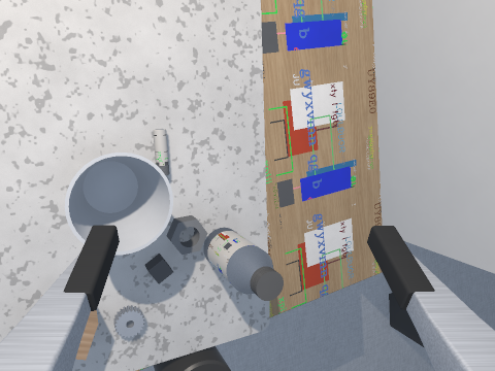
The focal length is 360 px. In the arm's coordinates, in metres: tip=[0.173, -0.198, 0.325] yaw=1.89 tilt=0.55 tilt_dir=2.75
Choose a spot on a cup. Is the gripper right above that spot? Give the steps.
Cup: at (120, 200)
Spot straight below the gripper: (136, 163)
Offset right in the image ≈ -0.010 m
Offset up in the image ≈ -0.045 m
Image right, in the arm's axes = (cos(yaw), sin(yaw)) = (cos(1.89), sin(1.89)) = (-0.314, 0.949)
Image up, in the arm's axes = (-sin(yaw), cos(yaw)) = (-0.949, -0.314)
Move = offset right · image right + offset up · image up = -0.010 · (-0.314, 0.949) + (-0.045) · (-0.949, -0.314) = (0.046, 0.005) m
New position = tip + move = (0.173, -0.198) + (0.046, 0.005) = (0.219, -0.193) m
Length of the move = √(0.046² + 0.005²) = 0.046 m
Lined up (within 0.02 m)? 0.046 ≥ 0.02, so no
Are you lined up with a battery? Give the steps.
Battery: at (161, 149)
Spot straight below the gripper: (136, 163)
Offset right in the image ≈ 0.035 m
Offset up in the image ≈ 0.010 m
Image right, in the arm's axes = (cos(yaw), sin(yaw)) = (cos(1.89), sin(1.89)) = (-0.314, 0.949)
Image up, in the arm's axes = (-sin(yaw), cos(yaw)) = (-0.949, -0.314)
Move = offset right · image right + offset up · image up = 0.035 · (-0.314, 0.949) + 0.010 · (-0.949, -0.314) = (-0.020, 0.030) m
New position = tip + move = (0.173, -0.198) + (-0.020, 0.030) = (0.153, -0.168) m
Length of the move = √((-0.020)² + 0.030²) = 0.036 m
Lined up (within 0.02 m)? 0.036 ≥ 0.02, so no
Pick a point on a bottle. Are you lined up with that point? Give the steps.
Bottle: at (242, 264)
Spot straight below the gripper: (136, 163)
Offset right in the image ≈ 0.096 m
Offset up in the image ≈ -0.101 m
Image right, in the arm's axes = (cos(yaw), sin(yaw)) = (cos(1.89), sin(1.89)) = (-0.314, 0.949)
Image up, in the arm's axes = (-sin(yaw), cos(yaw)) = (-0.949, -0.314)
Move = offset right · image right + offset up · image up = 0.096 · (-0.314, 0.949) + (-0.101) · (-0.949, -0.314) = (0.066, 0.123) m
New position = tip + move = (0.173, -0.198) + (0.066, 0.123) = (0.239, -0.075) m
Length of the move = √(0.066² + 0.123²) = 0.140 m
Lined up (within 0.02 m)? 0.140 ≥ 0.02, so no
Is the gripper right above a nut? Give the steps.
Nut: at (193, 241)
Spot straight below the gripper: (136, 163)
Offset right in the image ≈ 0.070 m
Offset up in the image ≈ -0.099 m
Image right, in the arm's axes = (cos(yaw), sin(yaw)) = (cos(1.89), sin(1.89)) = (-0.314, 0.949)
Image up, in the arm's axes = (-sin(yaw), cos(yaw)) = (-0.949, -0.314)
Move = offset right · image right + offset up · image up = 0.070 · (-0.314, 0.949) + (-0.099) · (-0.949, -0.314) = (0.072, 0.098) m
New position = tip + move = (0.173, -0.198) + (0.072, 0.098) = (0.245, -0.100) m
Length of the move = √(0.072² + 0.098²) = 0.122 m
Lined up (within 0.02 m)? 0.122 ≥ 0.02, so no
